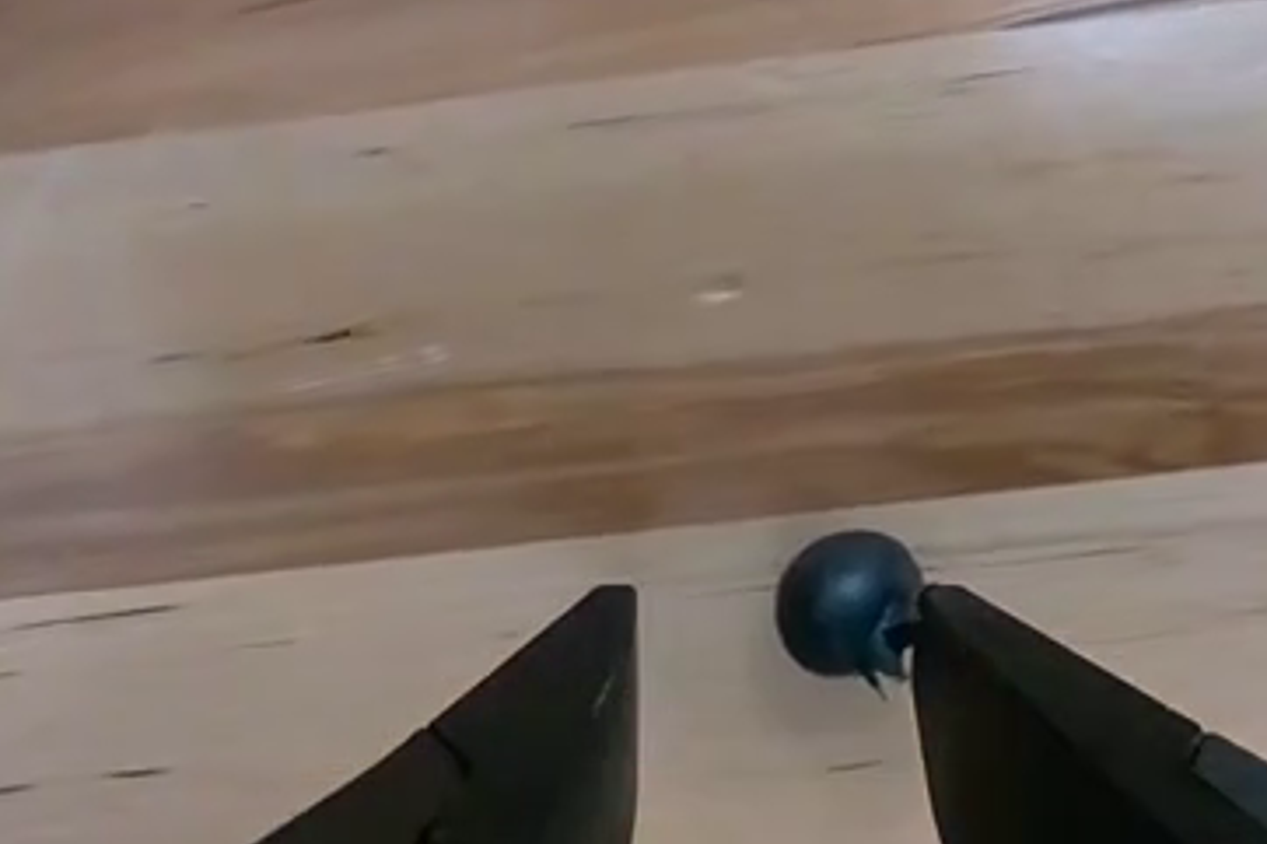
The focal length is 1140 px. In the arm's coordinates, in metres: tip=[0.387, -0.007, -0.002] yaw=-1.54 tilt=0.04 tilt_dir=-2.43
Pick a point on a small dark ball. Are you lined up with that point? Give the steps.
Small dark ball: at (845, 604)
Where the gripper would land: (791, 611)
Offset right in the picture ≈ 0.006 m
Offset up in the picture ≈ 0.001 m
Picture right, in the arm's axes = (cos(yaw), sin(yaw)) = (cos(-1.54), sin(-1.54)) = (0.031, -1.000)
Picture up, in the arm's axes = (-sin(yaw), cos(yaw)) = (1.000, 0.031)
Move = offset right · picture right + offset up · picture up = 0.006 · (0.031, -1.000) + 0.001 · (1.000, 0.031) = (0.001, -0.006) m
Goal = tip + move = (0.387, -0.007) + (0.001, -0.006) = (0.388, -0.013) m
Distance to move = √(0.001² + (-0.006)²) = 0.006 m
Lined up (within 0.02 m)? 0.006 < 0.02, so yes
